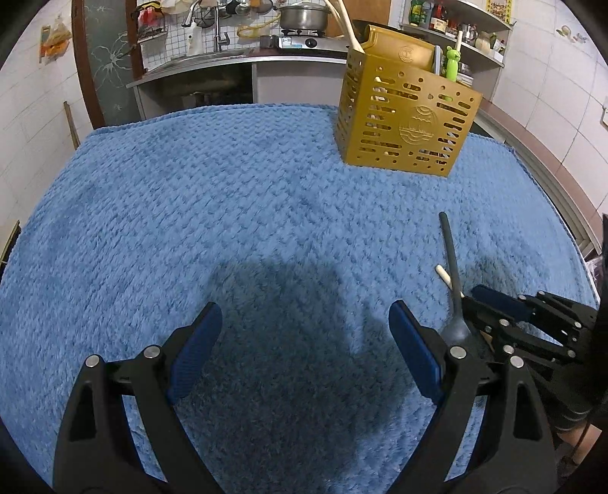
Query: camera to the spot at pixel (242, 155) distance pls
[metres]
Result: 0.249 metres
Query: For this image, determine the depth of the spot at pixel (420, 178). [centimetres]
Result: 25.3 centimetres
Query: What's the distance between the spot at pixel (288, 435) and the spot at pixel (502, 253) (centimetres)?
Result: 26.7 centimetres
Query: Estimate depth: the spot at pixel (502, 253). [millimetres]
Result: 192 millimetres
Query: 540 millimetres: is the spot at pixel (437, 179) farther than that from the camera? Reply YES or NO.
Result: NO
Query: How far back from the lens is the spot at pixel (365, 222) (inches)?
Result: 7.9 inches
